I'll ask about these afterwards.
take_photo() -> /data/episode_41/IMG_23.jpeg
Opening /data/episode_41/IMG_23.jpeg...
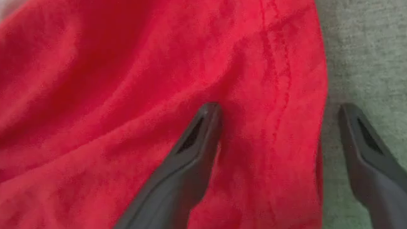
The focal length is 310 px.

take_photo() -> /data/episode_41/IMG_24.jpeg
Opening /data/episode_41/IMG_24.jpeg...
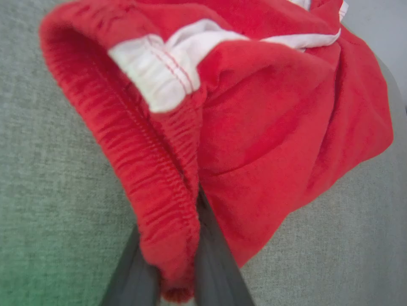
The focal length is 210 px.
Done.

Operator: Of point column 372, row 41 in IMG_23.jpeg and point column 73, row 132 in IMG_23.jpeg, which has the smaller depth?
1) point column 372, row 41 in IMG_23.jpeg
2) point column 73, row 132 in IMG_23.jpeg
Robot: 1
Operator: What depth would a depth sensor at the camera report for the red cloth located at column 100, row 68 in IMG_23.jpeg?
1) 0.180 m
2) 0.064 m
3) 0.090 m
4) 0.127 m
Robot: 4
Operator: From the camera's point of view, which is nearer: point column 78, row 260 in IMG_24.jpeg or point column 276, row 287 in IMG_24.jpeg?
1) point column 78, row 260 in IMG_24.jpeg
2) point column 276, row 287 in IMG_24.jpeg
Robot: 1
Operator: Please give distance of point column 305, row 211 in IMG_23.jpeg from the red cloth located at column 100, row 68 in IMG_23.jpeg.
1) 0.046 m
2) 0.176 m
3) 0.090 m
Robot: 3
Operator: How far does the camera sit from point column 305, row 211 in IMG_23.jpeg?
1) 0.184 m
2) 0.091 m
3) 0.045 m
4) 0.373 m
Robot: 2
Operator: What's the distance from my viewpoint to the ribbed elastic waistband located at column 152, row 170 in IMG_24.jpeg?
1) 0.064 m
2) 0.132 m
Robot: 1
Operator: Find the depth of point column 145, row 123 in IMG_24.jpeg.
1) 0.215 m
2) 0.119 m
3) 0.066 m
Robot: 3
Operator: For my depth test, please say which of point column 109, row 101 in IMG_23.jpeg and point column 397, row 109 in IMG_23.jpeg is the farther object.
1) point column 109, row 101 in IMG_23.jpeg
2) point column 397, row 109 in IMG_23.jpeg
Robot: 1
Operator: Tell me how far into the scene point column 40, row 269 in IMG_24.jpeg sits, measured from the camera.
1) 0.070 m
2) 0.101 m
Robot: 1
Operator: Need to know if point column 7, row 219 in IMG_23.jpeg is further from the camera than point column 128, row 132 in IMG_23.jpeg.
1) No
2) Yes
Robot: 2
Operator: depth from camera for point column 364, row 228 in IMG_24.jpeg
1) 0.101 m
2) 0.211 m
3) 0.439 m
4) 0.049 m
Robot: 2
